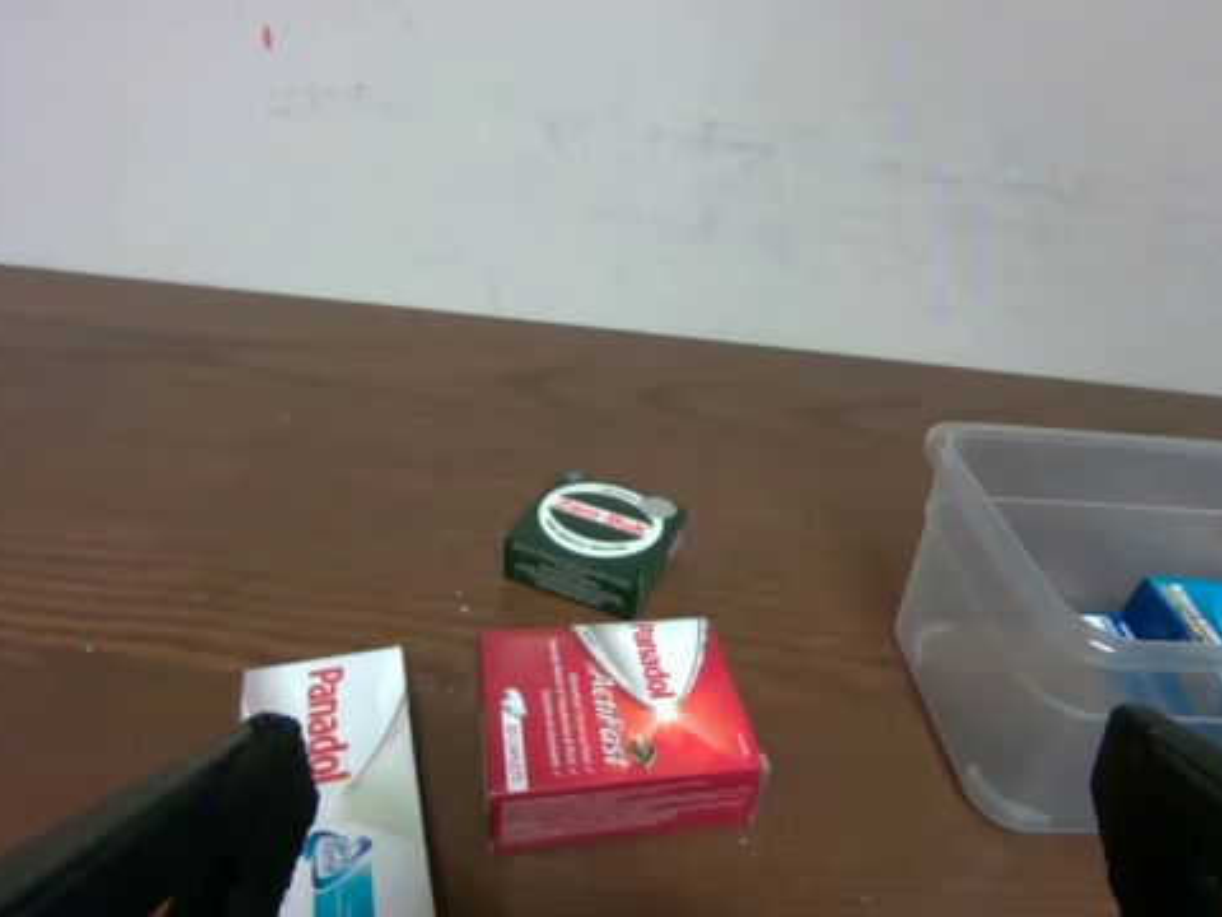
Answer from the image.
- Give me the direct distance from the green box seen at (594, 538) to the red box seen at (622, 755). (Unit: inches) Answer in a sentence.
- The Euclidean distance from the green box seen at (594, 538) to the red box seen at (622, 755) measures 4.6 inches.
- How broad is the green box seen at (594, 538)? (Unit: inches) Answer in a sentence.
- The breadth of the green box seen at (594, 538) is about 2.7 inches.
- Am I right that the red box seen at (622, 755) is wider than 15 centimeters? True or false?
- false
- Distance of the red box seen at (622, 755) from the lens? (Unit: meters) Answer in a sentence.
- The red box seen at (622, 755) appears at a camera distance of 0.261 meters.
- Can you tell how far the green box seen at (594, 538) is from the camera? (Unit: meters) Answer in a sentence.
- The green box seen at (594, 538) lies at roughly 0.360 meters from the camera.
